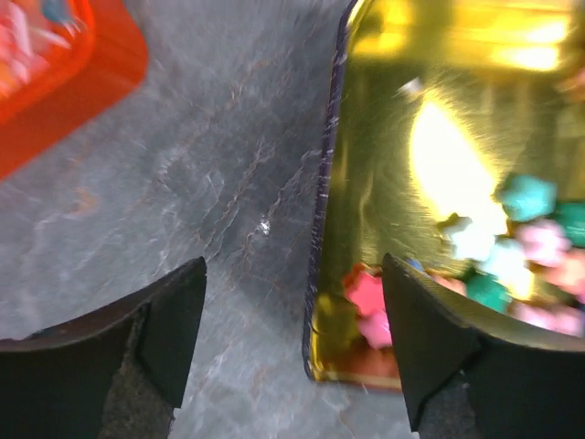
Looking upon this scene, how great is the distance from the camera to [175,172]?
0.657 feet

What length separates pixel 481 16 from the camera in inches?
6.97

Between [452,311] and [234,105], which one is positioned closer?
[452,311]

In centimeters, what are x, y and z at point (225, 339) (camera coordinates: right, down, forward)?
(-4.4, 7.3, 21.8)

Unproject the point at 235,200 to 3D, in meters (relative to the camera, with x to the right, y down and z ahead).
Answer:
(-0.035, -0.011, 0.202)

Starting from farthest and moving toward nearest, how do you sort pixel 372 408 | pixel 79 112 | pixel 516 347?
pixel 372 408 > pixel 79 112 > pixel 516 347

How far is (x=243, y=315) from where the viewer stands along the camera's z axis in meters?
0.215

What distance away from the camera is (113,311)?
0.090 m

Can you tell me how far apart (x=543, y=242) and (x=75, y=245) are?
0.261m

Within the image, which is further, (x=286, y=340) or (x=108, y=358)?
(x=286, y=340)

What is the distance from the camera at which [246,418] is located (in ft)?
0.747

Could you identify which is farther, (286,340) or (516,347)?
(286,340)

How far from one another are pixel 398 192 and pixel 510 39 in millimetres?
94

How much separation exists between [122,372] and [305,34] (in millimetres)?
174

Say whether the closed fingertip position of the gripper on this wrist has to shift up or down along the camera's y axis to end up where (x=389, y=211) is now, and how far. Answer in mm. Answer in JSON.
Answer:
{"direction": "up", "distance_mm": 24}

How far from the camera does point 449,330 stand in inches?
3.31

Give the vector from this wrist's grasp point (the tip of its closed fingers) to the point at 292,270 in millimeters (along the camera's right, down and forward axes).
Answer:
(-1, 10, 60)

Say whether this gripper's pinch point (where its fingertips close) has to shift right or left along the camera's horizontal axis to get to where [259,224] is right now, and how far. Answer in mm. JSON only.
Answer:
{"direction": "left", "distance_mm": 20}

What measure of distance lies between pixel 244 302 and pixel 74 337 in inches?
5.71

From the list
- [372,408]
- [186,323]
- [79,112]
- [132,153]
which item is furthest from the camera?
[372,408]

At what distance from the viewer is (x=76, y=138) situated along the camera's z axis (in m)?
0.198

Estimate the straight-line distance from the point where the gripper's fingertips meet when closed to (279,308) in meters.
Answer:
0.073

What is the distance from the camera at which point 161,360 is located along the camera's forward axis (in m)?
0.100

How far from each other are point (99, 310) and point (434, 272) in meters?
0.166

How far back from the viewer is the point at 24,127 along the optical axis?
16.0cm

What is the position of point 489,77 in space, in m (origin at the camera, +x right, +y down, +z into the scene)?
(0.099, -0.074, 0.183)

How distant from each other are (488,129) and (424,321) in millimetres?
132
